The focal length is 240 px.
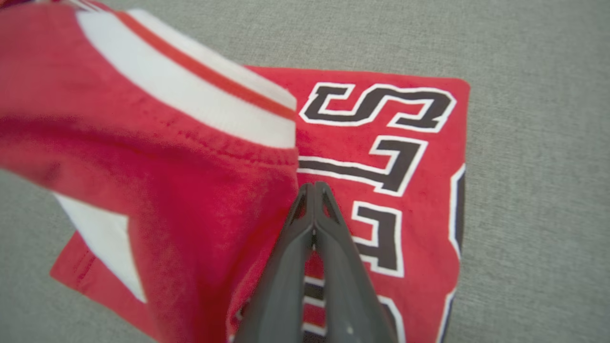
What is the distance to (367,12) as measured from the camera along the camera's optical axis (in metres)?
0.18

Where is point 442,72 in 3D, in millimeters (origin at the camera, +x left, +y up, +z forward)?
(-89, 64, 150)

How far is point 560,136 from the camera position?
0.413 feet

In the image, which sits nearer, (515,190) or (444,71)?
(515,190)

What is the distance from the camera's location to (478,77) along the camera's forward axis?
5.74 inches

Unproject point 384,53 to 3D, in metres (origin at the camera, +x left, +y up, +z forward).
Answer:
(-0.055, 0.081, 0.161)

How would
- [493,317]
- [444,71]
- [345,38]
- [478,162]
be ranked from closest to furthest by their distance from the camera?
[493,317]
[478,162]
[444,71]
[345,38]

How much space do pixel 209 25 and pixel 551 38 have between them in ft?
0.85

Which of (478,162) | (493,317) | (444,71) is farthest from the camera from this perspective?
(444,71)

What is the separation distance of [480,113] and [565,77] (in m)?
0.07

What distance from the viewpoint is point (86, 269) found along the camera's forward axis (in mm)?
130

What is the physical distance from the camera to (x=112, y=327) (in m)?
0.13

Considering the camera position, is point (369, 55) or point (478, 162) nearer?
point (478, 162)

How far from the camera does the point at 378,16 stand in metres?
0.18

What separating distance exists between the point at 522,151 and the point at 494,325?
91mm

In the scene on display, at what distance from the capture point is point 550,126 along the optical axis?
0.13 m

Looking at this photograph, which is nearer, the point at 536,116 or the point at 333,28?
the point at 536,116

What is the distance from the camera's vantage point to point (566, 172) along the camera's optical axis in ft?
0.39

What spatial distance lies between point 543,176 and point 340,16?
0.17 m

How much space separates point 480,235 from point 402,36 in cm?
13.9

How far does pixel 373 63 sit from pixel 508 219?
0.12 metres

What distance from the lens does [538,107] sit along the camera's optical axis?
5.27 inches

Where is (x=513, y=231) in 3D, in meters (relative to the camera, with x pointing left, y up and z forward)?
(-0.103, -0.030, 0.112)
